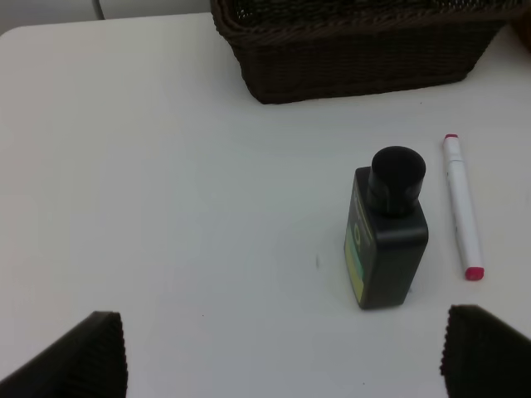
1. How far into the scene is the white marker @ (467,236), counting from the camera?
Looks like 43.0 cm.
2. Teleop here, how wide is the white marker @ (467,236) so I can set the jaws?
Around 1.6 cm across.
